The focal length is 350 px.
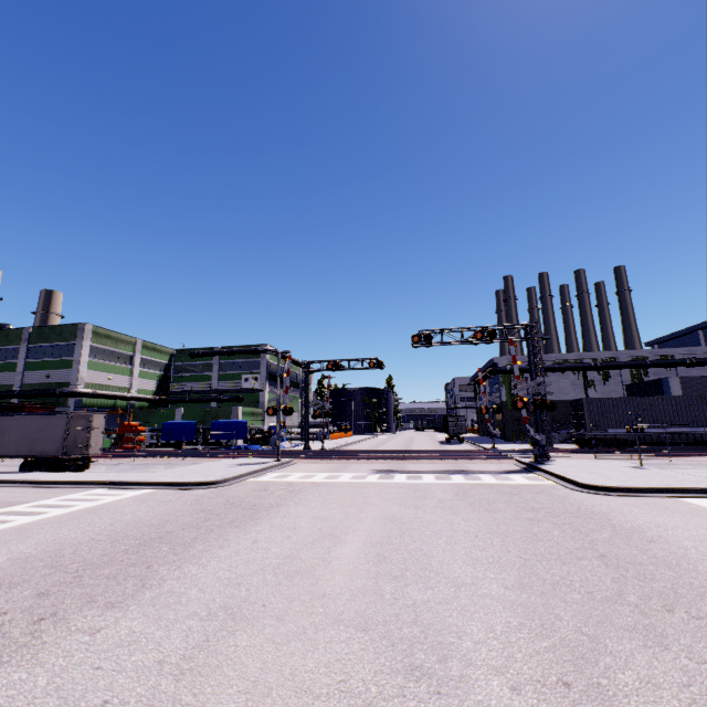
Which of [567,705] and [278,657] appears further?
[278,657]

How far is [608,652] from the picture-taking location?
4.16 metres

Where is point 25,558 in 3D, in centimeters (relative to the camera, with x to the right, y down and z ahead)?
(-699, 437, 754)

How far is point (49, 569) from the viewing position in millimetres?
6926

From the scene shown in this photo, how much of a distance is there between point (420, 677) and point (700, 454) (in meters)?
27.8

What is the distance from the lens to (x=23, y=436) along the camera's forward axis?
22.4m

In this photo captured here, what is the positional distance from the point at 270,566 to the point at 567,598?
514cm

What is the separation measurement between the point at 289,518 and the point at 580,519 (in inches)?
320

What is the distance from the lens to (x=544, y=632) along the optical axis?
15.0 ft

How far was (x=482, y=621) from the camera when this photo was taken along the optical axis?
4852 millimetres

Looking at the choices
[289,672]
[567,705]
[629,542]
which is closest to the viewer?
[567,705]

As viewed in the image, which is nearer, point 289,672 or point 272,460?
point 289,672

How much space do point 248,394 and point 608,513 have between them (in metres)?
49.9

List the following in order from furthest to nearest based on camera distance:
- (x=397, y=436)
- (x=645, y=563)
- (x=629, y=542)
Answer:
(x=397, y=436) > (x=629, y=542) > (x=645, y=563)

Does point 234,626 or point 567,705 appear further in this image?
point 234,626

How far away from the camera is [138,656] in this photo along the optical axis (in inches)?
167

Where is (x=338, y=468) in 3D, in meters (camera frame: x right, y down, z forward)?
(-0.92, 7.12, 21.81)

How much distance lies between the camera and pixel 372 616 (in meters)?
5.01

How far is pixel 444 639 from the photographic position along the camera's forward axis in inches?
176

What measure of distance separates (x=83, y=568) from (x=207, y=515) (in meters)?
4.15

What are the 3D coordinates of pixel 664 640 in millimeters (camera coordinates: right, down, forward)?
(3842, 3542, 4367)

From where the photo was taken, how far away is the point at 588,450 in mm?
27094

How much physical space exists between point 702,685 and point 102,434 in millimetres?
29287
